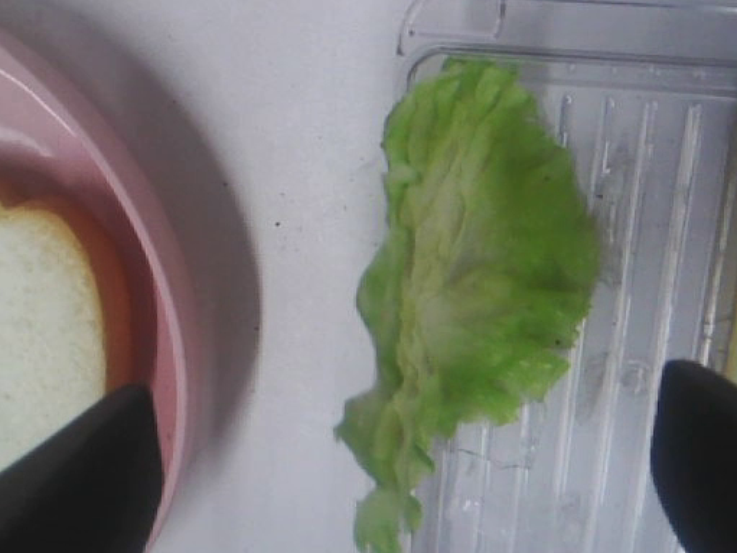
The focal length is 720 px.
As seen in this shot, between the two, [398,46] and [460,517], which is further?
[460,517]

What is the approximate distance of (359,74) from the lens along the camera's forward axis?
19.9 cm

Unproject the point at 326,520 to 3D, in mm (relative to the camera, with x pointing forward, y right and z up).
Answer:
(237, -13, -78)

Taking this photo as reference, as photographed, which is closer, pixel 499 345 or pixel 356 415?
pixel 356 415

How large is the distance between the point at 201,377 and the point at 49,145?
8.1 centimetres

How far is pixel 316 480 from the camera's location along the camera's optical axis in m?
0.234

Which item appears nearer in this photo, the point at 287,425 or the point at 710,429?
the point at 710,429

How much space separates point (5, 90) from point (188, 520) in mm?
145

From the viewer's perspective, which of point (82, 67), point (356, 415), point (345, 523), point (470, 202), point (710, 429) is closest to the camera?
point (710, 429)

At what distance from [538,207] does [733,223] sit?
0.051m

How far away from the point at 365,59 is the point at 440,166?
57 mm

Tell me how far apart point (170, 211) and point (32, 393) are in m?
0.064

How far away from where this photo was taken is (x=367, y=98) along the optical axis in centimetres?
20.1

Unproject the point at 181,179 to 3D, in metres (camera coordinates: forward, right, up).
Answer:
(0.216, -0.056, 0.029)

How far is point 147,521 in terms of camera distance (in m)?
0.118

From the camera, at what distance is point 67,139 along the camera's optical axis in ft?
0.678

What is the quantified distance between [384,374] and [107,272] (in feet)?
0.363

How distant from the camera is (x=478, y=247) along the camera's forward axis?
191mm

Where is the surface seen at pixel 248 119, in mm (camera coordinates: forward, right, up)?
(208, -35, 45)

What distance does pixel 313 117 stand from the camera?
204 millimetres

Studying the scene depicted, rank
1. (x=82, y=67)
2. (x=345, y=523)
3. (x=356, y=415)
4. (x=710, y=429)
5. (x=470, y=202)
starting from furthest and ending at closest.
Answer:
1. (x=345, y=523)
2. (x=82, y=67)
3. (x=470, y=202)
4. (x=356, y=415)
5. (x=710, y=429)

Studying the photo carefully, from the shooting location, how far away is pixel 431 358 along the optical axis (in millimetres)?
198

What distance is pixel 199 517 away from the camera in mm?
245
